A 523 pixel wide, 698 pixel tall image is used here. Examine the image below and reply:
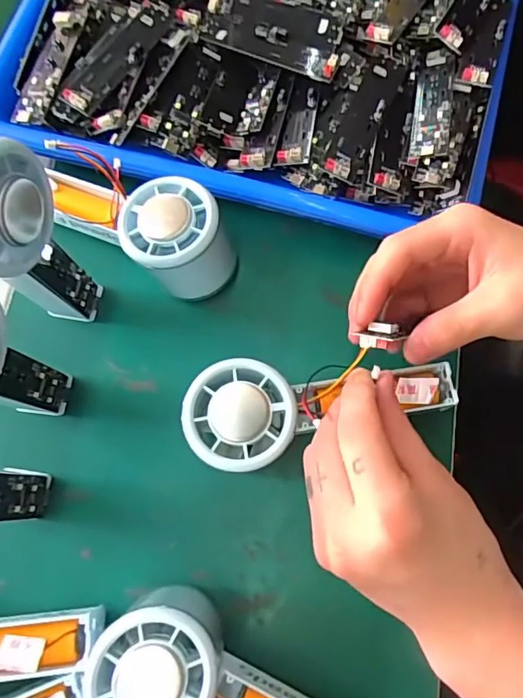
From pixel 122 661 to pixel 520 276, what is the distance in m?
0.258

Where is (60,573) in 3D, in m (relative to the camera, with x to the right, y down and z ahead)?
(-0.112, 0.127, 0.307)

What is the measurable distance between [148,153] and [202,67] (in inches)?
2.70

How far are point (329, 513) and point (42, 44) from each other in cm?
35.9

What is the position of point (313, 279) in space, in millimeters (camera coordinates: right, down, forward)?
(36, -47, 338)

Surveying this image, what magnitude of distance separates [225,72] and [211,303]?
5.93 inches

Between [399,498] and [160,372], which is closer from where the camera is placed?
[399,498]

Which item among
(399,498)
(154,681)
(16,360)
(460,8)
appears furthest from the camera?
(460,8)

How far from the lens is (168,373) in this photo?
0.337m

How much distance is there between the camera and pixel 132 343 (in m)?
0.344

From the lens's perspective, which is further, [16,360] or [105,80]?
[105,80]

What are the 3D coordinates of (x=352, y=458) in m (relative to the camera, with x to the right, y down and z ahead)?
(0.039, 0.046, 0.211)

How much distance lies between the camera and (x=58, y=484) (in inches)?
12.76

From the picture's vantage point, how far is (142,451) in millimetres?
325

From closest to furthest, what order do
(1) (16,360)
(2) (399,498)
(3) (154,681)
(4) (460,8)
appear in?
1. (2) (399,498)
2. (3) (154,681)
3. (1) (16,360)
4. (4) (460,8)

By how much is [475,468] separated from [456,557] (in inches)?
6.70

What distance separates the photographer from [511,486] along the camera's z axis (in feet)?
1.149

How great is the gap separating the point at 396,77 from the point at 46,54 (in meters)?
0.234

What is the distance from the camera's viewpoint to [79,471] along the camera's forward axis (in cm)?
32.5

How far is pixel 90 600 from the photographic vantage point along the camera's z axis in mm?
301

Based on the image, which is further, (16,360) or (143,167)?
(143,167)

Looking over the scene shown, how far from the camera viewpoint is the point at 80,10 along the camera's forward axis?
364 mm

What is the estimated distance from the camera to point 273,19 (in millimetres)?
334
